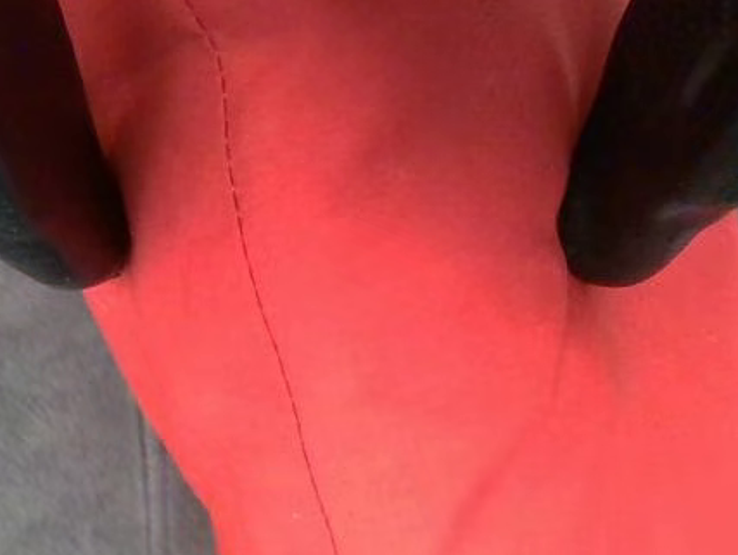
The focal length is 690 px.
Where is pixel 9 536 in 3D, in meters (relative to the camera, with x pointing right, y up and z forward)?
(-0.111, -0.081, 0.200)

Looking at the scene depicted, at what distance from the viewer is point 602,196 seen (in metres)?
0.081

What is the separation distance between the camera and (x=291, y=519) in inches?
3.55

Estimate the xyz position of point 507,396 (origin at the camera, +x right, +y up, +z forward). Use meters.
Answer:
(0.017, -0.015, 0.088)

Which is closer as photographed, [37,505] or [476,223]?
[476,223]

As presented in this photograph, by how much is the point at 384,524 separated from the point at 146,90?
6.3 centimetres

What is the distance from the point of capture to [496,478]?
90mm

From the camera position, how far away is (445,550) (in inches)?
3.55

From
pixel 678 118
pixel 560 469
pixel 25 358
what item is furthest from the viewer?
pixel 25 358

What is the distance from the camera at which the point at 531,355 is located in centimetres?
8.9

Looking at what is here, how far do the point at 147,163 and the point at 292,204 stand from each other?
0.069 ft

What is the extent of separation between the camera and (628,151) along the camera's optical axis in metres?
0.077

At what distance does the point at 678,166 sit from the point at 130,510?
0.197 meters

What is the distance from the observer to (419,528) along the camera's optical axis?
0.291 feet

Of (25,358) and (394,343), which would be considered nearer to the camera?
(394,343)

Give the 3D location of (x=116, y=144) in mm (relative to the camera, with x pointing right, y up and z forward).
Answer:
(-33, 17, 88)

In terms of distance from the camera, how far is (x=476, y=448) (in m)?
0.087

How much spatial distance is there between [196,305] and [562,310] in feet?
0.157

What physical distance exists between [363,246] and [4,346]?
153 millimetres

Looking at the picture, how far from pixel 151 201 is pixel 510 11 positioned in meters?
0.051

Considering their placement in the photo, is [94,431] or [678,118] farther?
[94,431]

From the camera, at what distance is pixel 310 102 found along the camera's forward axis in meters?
0.079

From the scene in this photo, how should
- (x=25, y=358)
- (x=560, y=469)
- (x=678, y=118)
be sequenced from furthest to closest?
(x=25, y=358), (x=560, y=469), (x=678, y=118)
